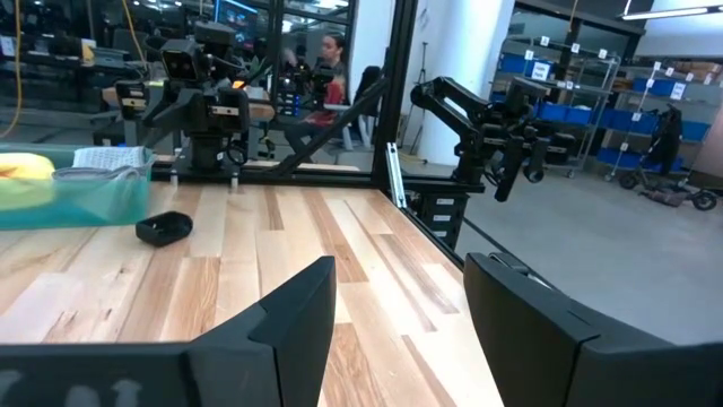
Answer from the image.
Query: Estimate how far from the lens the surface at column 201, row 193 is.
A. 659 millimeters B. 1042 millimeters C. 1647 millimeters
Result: A. 659 millimeters
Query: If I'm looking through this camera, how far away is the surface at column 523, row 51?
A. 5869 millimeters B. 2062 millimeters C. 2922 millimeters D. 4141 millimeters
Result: D. 4141 millimeters
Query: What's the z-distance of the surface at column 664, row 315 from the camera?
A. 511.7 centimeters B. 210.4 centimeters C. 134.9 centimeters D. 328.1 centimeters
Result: B. 210.4 centimeters
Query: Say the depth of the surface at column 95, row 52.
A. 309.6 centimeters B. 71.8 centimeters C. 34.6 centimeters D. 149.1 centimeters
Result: A. 309.6 centimeters
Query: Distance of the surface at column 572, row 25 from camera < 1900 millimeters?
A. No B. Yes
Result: A. No
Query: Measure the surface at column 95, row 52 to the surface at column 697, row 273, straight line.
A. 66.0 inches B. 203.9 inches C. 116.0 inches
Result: B. 203.9 inches
